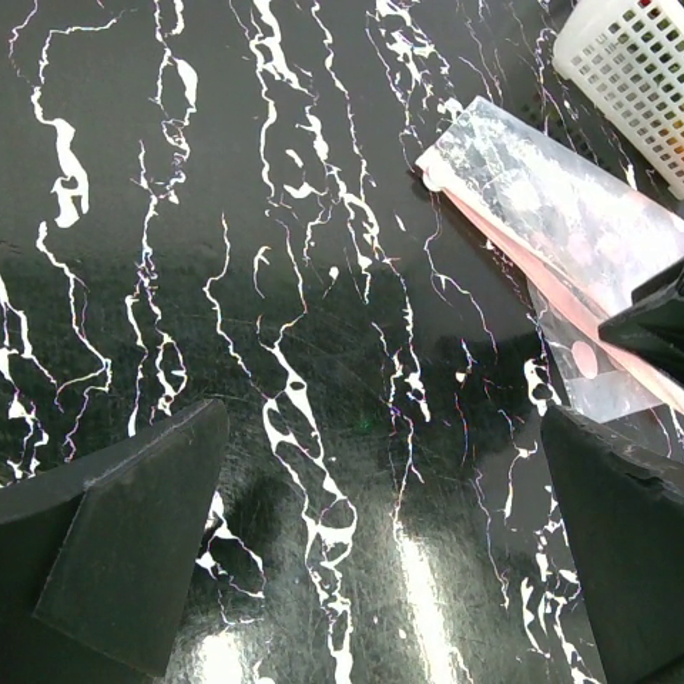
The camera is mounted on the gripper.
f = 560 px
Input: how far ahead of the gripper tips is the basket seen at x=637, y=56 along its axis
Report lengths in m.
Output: 0.357 meters
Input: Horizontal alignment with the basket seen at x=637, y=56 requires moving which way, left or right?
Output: right
